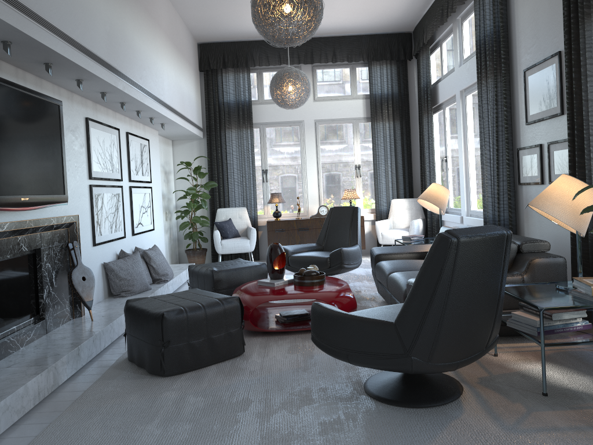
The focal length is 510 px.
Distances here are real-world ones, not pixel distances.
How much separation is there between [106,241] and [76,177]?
747 millimetres

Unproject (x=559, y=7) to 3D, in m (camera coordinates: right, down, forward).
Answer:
(1.92, -1.42, 3.74)

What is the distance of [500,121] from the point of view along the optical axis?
184 inches

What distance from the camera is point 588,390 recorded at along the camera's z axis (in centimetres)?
241

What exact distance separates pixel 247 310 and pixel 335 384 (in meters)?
1.08

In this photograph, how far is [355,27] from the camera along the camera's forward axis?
24.1 feet

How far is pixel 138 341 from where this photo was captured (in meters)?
3.05

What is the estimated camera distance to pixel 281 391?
101 inches

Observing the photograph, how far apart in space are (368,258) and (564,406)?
510 centimetres

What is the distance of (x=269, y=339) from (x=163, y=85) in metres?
3.16

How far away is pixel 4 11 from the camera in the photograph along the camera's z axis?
96.1 inches

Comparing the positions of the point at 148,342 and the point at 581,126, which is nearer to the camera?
the point at 148,342

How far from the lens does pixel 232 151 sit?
7.68 metres

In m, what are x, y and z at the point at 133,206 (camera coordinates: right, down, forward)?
(-1.72, 0.05, 5.41)

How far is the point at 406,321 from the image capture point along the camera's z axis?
2.13 m

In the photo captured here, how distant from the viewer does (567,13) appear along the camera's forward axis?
3.43 m

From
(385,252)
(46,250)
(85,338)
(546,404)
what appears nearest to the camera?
(546,404)

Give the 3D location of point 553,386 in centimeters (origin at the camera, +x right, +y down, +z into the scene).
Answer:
(124, 89, 247)

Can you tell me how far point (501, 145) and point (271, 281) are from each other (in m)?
2.47

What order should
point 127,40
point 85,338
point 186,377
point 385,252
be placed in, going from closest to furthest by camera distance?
point 186,377, point 85,338, point 127,40, point 385,252

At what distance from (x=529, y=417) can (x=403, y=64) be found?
6329 millimetres

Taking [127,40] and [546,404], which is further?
[127,40]

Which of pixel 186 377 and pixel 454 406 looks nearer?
pixel 454 406
